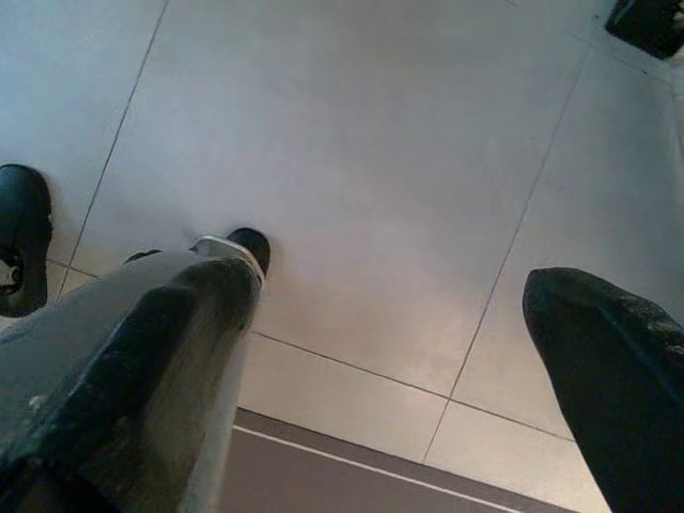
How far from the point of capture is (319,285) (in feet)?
2.004

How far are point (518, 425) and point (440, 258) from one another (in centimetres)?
30.9

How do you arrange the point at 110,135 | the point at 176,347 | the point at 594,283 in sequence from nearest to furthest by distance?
the point at 176,347 < the point at 594,283 < the point at 110,135

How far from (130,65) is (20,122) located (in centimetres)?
15.0

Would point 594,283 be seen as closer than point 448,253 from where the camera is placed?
Yes

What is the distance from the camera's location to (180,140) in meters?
0.557

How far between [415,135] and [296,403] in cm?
42.0

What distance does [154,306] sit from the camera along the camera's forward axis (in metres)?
0.070

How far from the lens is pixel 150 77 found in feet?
1.775

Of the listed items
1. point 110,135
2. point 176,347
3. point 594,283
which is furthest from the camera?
point 110,135

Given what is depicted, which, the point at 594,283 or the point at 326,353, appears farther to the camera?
the point at 326,353

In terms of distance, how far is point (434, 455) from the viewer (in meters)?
0.674

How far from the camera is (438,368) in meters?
0.656

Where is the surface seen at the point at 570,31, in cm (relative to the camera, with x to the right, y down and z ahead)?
(32.4, -31.4, 61.3)

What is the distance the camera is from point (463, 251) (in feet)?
2.085

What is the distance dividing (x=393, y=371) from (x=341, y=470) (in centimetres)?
17.0

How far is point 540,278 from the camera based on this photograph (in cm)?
9.9

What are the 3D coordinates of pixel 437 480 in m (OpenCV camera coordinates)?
(0.149, 0.360, 0.677)

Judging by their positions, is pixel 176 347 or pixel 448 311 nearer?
pixel 176 347

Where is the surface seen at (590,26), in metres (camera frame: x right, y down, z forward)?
(0.355, -0.323, 0.616)

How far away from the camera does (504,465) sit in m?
0.697

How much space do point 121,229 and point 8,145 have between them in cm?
16.2

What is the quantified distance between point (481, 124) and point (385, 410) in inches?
17.46
